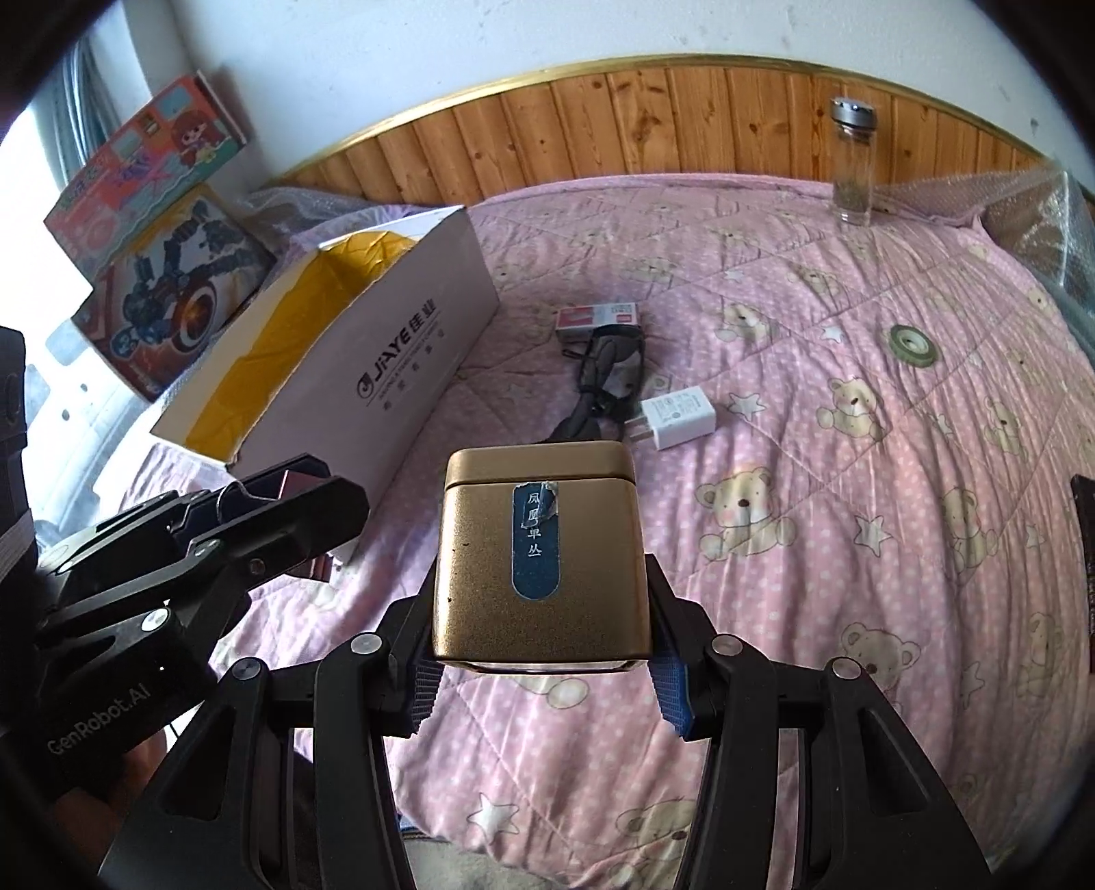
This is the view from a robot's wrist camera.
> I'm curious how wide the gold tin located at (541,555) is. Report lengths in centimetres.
Probably around 4.4 cm.
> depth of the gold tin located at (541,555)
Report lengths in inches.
Looks like 3.4 in.
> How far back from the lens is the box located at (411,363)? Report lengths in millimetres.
Roughly 313 mm from the viewpoint.
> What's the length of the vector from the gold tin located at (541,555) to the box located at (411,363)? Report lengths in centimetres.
Somewhere around 26.5 cm.
